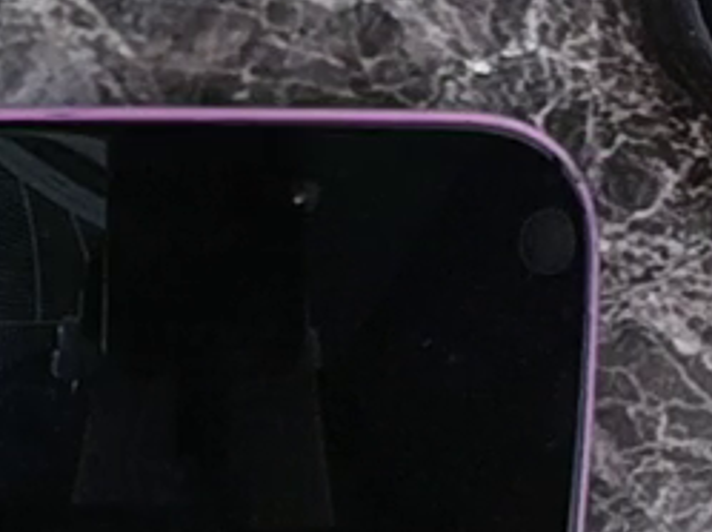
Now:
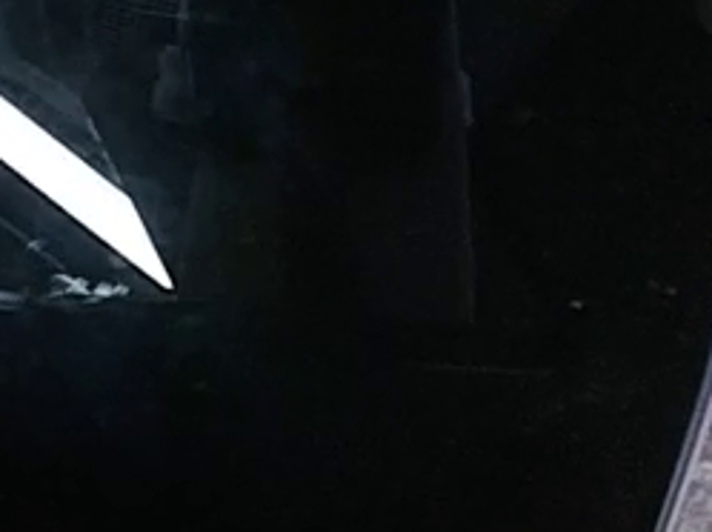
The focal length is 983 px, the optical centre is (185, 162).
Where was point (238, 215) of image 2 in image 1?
moved
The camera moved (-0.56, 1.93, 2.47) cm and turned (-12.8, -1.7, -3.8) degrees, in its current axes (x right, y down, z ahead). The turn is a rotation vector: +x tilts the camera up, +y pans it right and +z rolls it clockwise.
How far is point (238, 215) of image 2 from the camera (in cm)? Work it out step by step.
In image 1: it moved, so can't triangulate
Estimated depth ≈ 7.8 cm
